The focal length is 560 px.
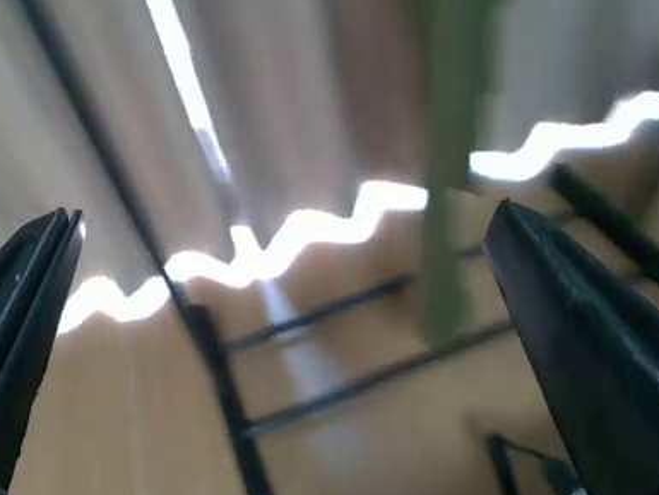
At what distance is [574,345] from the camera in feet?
0.53

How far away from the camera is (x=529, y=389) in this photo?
0.91 meters

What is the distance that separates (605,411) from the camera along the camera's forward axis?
0.15m

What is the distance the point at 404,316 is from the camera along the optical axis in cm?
100.5
